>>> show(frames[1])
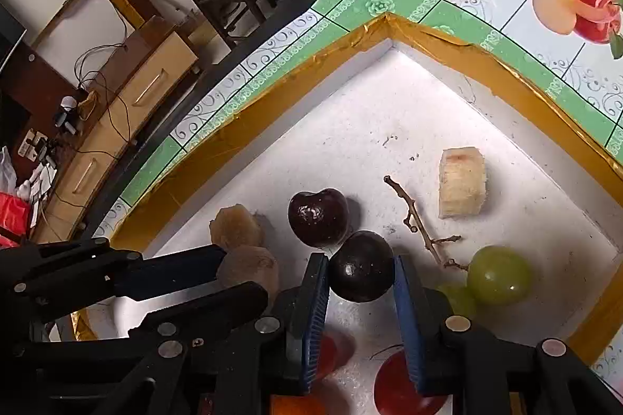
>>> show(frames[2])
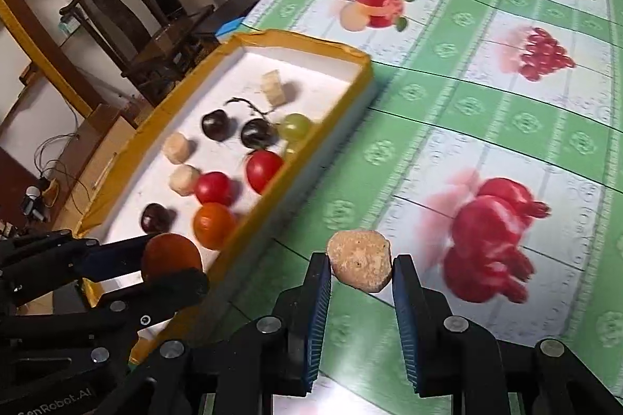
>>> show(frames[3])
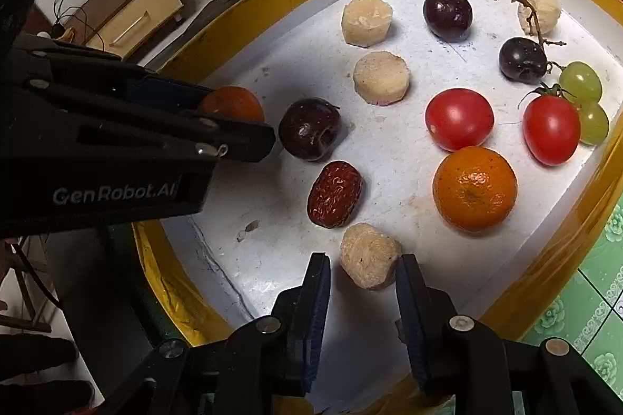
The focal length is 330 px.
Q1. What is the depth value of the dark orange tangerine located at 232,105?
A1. 5.7 in

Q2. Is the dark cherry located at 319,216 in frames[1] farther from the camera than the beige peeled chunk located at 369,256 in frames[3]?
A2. yes

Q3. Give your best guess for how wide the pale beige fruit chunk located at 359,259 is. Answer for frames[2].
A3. 0.9 in

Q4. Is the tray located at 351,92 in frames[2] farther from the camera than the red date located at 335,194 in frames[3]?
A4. yes

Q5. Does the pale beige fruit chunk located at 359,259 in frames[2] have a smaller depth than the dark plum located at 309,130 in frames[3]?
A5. yes

